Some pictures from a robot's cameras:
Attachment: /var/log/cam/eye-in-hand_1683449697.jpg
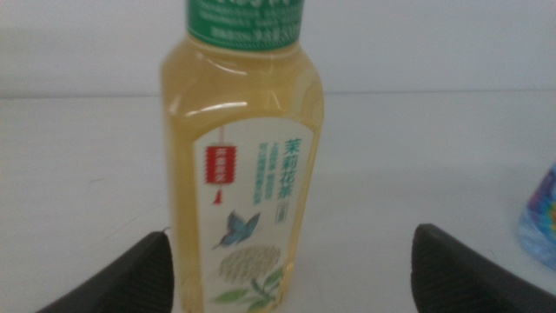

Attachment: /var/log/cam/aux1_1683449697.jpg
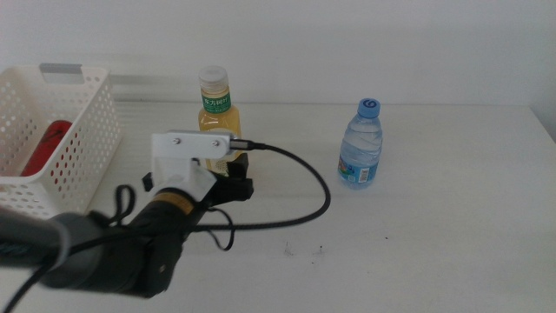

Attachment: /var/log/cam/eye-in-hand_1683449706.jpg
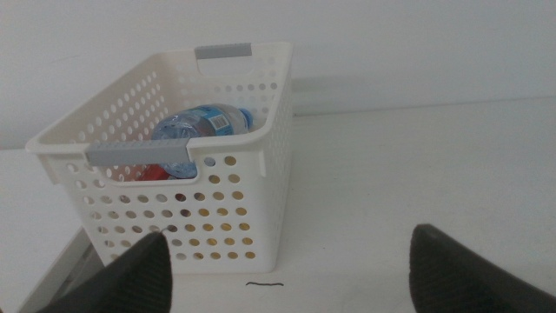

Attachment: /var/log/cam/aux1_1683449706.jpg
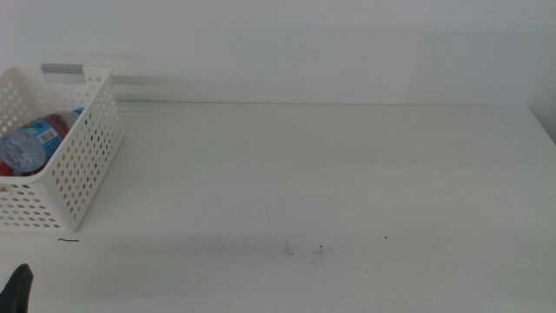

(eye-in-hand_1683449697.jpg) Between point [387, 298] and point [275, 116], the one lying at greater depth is point [387, 298].
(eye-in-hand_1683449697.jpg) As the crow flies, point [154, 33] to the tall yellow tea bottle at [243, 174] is 252 millimeters.
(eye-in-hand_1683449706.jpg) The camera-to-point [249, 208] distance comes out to 294 millimeters.
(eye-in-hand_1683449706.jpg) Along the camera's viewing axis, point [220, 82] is 513 millimeters out.
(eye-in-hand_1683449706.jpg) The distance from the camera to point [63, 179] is 289 millimeters.
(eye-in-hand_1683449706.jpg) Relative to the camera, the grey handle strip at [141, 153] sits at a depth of 261 millimeters.
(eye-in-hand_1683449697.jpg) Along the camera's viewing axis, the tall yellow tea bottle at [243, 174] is 143 millimeters out.
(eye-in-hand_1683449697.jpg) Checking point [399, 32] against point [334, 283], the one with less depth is point [334, 283].
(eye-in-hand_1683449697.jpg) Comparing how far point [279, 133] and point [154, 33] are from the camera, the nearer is point [279, 133].
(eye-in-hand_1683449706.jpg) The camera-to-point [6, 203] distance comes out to 493 millimeters.
